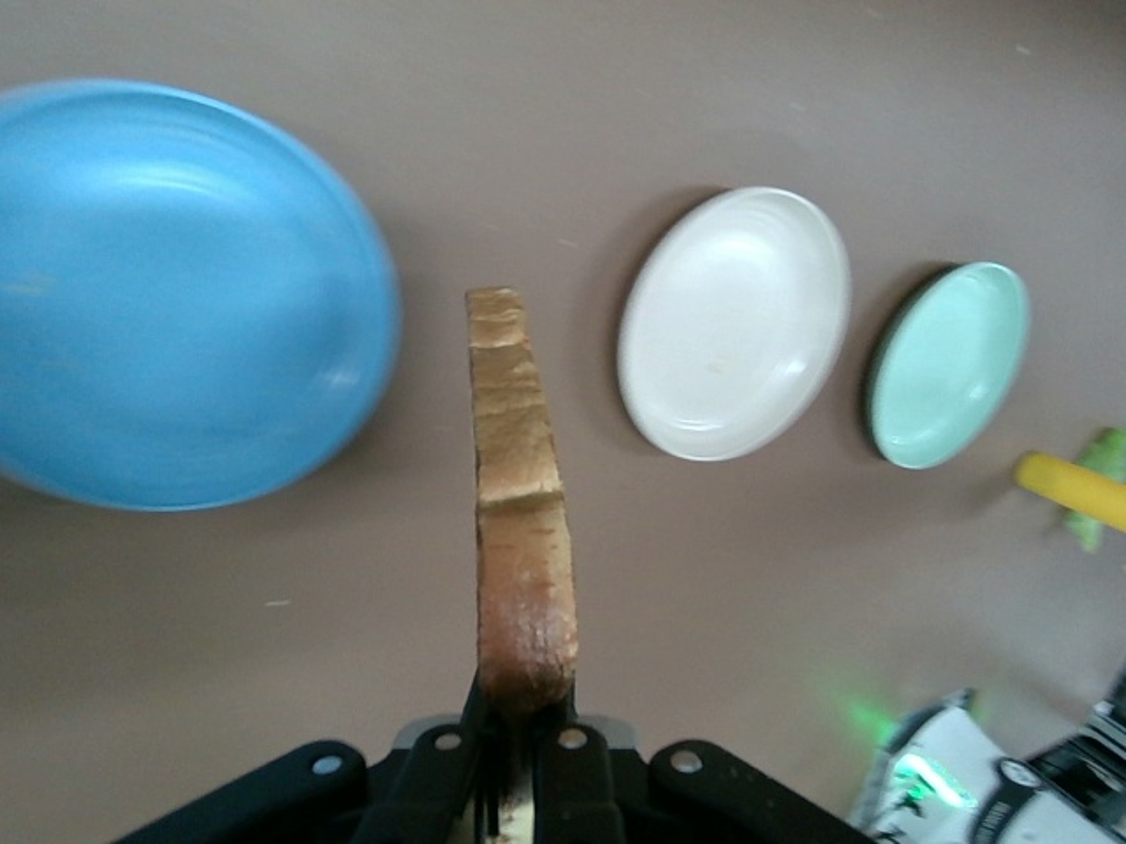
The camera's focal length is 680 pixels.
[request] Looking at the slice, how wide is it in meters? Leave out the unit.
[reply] 0.016
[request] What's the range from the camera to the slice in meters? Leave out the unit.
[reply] 0.124
